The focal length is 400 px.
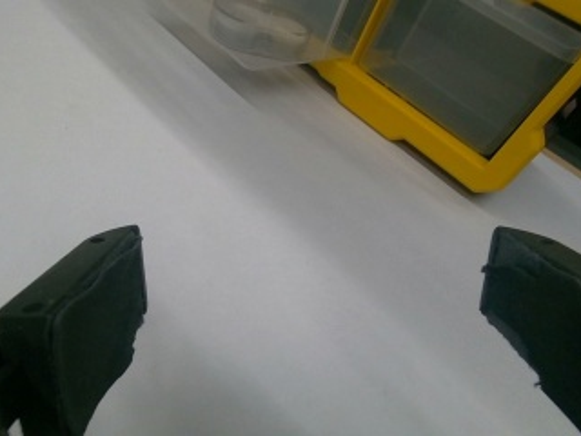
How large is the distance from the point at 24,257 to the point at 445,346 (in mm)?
162

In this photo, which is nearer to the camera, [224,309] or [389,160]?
[224,309]

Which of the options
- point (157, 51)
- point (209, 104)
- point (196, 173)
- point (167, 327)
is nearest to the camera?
point (167, 327)

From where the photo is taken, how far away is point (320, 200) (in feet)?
0.662

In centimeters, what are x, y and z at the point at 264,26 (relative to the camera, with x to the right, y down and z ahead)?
(-1.5, -10.5, 21.5)

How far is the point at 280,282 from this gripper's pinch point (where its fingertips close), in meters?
0.048

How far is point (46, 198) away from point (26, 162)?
2.2 cm

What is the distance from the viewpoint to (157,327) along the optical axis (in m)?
0.127

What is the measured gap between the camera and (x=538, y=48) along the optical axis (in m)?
0.215

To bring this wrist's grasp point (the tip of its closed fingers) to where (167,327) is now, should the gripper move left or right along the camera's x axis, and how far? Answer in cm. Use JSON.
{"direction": "left", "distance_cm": 4.6}

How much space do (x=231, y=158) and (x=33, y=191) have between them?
0.089 m

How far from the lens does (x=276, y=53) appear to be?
0.233 meters

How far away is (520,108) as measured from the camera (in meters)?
0.231

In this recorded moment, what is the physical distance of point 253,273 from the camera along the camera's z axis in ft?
0.508

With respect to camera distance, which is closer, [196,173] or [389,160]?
[196,173]

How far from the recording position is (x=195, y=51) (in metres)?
0.268

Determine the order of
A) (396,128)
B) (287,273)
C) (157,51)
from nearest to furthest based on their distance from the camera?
(287,273) < (157,51) < (396,128)

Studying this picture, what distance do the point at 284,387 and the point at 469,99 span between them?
20.9cm

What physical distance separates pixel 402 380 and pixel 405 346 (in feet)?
0.051

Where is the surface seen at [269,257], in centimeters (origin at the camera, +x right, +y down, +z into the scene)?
(-0.9, 1.6, 16.4)

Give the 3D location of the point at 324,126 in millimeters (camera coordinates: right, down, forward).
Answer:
(22, -60, 259)

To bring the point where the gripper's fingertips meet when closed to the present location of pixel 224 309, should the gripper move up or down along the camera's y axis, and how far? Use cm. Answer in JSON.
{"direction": "down", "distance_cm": 2.4}

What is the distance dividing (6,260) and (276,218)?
0.104 meters

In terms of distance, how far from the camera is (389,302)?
0.556ft

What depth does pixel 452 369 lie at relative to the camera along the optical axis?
0.514ft

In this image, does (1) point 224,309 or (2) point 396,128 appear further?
(2) point 396,128

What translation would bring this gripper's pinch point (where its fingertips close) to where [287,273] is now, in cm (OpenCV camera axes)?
(-0.7, 1.4, 4.8)
